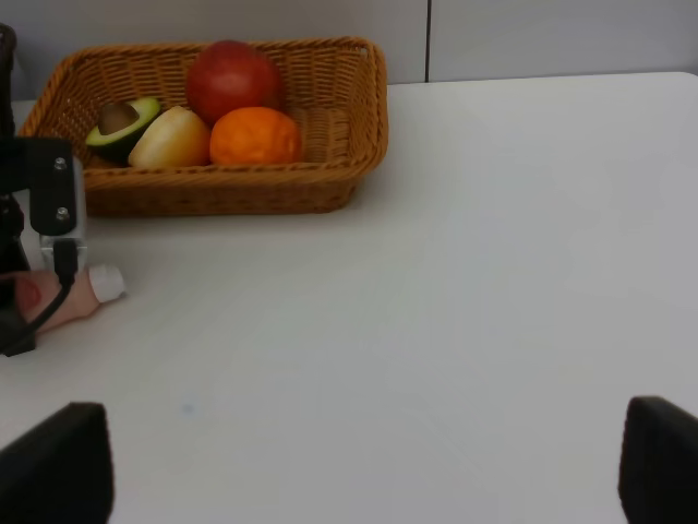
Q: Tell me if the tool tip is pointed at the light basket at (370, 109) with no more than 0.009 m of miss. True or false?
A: False.
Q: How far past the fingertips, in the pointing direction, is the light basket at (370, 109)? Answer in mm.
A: 443
